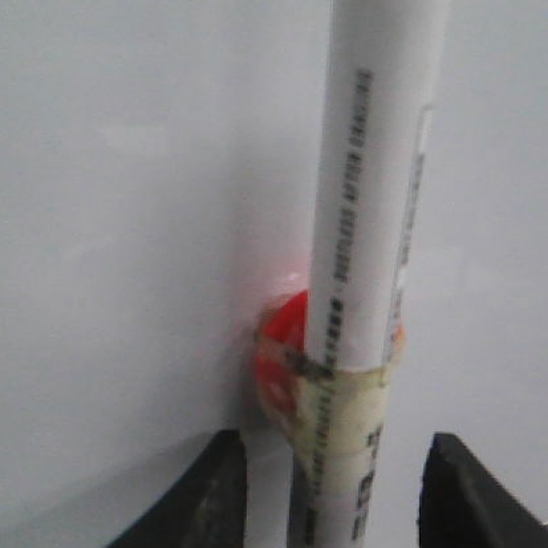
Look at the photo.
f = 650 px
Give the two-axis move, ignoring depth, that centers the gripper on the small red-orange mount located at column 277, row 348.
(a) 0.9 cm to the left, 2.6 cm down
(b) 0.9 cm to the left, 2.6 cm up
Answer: b
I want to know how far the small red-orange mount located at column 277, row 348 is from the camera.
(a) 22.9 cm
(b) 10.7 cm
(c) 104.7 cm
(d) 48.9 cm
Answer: b
